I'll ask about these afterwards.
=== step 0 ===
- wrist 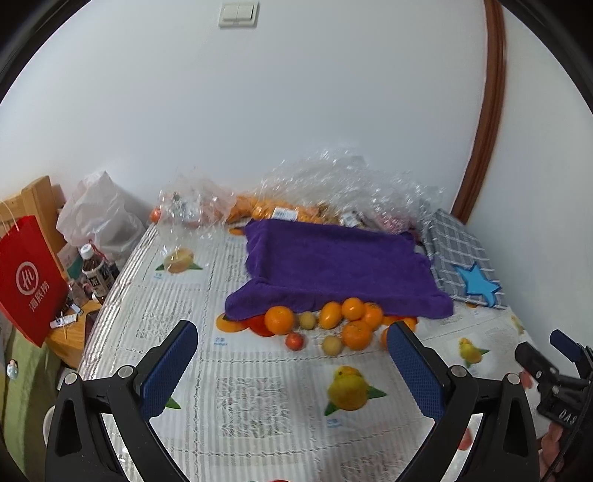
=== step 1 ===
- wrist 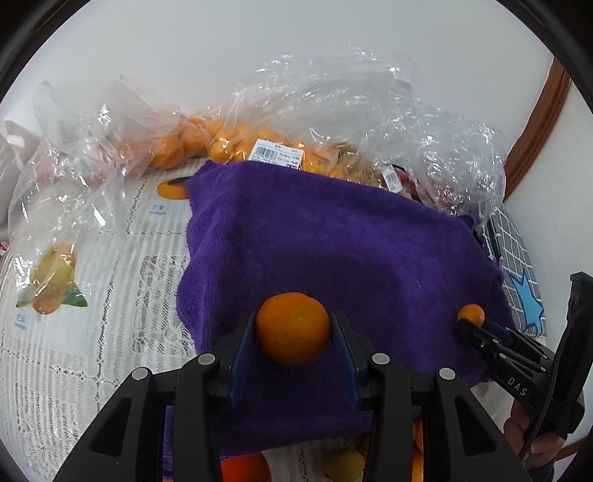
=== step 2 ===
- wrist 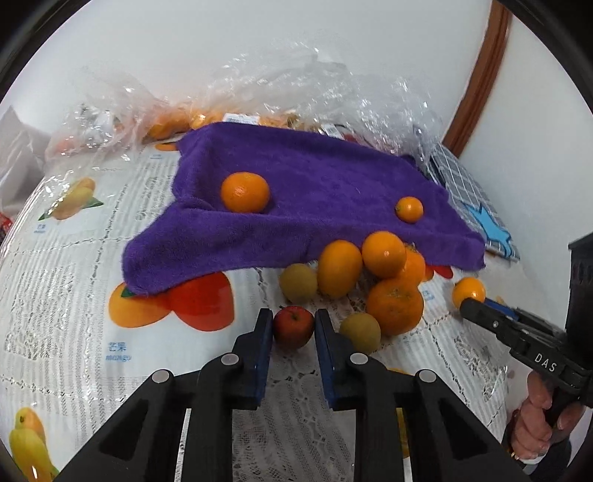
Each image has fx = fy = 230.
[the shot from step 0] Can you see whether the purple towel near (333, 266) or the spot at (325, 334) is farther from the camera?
The purple towel near (333, 266), it's more distant.

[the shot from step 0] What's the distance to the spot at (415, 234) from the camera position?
I'd say 54.5 cm.

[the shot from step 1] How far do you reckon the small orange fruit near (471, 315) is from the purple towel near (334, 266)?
It's about 15.1 cm.

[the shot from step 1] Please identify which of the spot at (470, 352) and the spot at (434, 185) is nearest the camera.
That's the spot at (470, 352).

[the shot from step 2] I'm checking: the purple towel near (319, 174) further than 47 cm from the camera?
No

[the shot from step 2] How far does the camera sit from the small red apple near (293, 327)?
That's 11.2 cm.

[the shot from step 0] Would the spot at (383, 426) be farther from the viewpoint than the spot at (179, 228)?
No

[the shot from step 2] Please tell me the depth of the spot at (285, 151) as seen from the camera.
Maybe 30.3 cm.

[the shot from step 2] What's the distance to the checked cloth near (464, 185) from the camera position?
That's 40.7 cm.

